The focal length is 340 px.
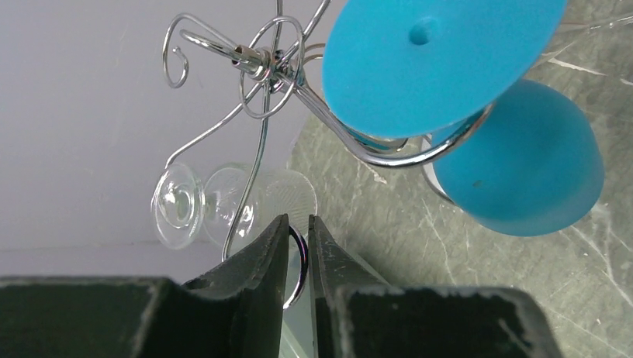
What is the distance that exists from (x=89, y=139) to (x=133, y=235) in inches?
7.96

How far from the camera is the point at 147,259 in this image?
0.583 meters

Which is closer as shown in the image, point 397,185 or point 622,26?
point 622,26

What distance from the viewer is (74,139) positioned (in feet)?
1.485

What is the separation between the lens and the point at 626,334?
306mm

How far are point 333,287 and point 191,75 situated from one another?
49.6cm

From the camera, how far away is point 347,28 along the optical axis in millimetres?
127

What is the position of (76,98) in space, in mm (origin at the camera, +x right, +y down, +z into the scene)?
(-313, -105, 428)

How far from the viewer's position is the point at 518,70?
8.4cm

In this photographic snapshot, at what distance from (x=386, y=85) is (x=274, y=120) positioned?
0.519 meters

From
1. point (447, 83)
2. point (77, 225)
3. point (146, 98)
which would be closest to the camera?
point (447, 83)

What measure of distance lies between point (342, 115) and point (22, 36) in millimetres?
442

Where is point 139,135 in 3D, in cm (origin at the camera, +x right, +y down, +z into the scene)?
(-26.7, -6.5, 50.0)

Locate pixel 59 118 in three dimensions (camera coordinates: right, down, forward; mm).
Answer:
(-336, -80, 429)

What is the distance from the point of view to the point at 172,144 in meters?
0.536

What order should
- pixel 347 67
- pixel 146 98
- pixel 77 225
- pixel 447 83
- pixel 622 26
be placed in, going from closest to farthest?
1. pixel 447 83
2. pixel 347 67
3. pixel 622 26
4. pixel 146 98
5. pixel 77 225

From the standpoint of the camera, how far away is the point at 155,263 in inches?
22.94

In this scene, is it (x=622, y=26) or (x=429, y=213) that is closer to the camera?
(x=622, y=26)

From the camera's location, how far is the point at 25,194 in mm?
456

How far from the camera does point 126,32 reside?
41.9cm

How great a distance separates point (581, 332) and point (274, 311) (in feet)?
1.229

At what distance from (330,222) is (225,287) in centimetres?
51.0

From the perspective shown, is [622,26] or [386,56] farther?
[622,26]
